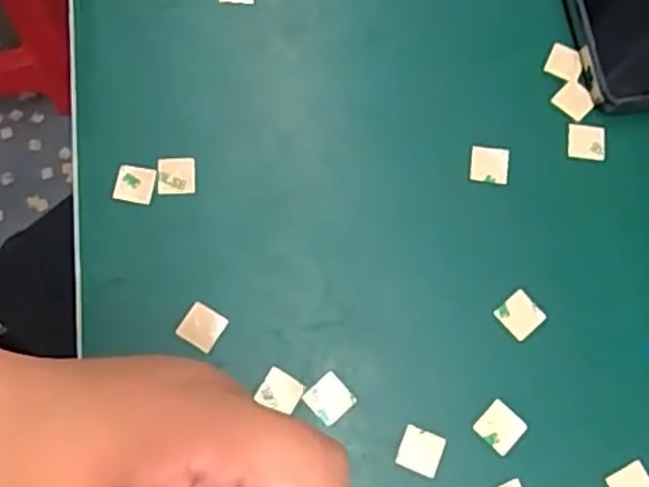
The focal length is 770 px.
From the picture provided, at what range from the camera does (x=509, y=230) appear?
12.66 inches

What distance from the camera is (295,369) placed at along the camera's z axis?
298 millimetres

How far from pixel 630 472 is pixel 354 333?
0.116 meters

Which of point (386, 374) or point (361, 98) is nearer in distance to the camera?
point (386, 374)

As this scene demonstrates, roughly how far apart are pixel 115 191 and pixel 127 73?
0.174 ft

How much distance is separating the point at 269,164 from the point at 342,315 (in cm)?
7.1

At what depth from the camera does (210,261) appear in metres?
0.308

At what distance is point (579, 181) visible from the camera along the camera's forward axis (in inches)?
13.04

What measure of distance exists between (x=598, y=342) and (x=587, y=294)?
0.020 meters

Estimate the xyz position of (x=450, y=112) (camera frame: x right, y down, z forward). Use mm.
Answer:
(54, -56, 333)

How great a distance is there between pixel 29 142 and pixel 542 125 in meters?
0.902

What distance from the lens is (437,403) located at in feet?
0.979

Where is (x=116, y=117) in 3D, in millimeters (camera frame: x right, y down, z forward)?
(-87, -53, 320)

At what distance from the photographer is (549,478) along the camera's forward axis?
0.293 m

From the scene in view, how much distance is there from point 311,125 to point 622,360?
0.157 m

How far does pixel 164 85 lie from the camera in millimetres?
327

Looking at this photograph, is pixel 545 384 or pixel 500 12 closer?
pixel 545 384

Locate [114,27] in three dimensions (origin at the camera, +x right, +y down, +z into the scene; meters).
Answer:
(-0.093, -0.095, 0.337)

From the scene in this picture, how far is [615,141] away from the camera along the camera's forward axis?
0.339 m

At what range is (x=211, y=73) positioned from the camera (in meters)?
0.331

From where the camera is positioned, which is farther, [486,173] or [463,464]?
[486,173]
